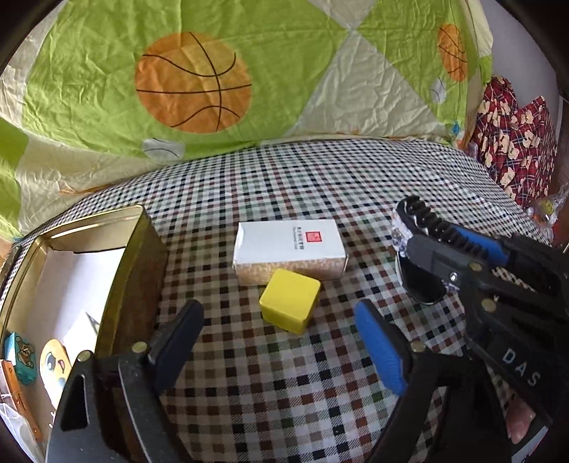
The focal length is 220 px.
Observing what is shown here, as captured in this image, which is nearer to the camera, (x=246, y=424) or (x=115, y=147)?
(x=246, y=424)

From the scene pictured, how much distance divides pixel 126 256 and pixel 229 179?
177 millimetres

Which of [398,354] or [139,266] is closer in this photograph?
[398,354]

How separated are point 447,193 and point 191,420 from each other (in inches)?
14.92

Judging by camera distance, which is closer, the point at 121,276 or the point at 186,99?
the point at 121,276

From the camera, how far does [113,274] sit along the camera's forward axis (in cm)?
15.6

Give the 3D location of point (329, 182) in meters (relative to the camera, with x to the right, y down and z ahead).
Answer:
(0.062, -0.073, 0.249)

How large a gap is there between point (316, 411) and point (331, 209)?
0.588 ft

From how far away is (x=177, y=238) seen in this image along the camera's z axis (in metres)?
0.19

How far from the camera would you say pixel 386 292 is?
5.74 inches

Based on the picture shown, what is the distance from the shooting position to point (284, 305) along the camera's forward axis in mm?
118

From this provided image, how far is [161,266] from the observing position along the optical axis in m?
0.16

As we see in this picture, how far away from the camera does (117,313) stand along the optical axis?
0.09 meters

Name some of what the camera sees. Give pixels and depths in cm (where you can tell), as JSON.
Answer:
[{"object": "yellow cube", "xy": [290, 305], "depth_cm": 11.8}, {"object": "open gold tin", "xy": [71, 271]}, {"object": "white box", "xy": [290, 249], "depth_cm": 14.5}]

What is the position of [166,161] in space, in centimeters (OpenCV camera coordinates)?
(-17.5, -12.9, 29.1)

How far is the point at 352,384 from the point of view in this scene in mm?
103

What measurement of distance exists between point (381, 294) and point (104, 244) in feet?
0.84

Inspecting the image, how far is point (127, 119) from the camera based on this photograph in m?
0.20
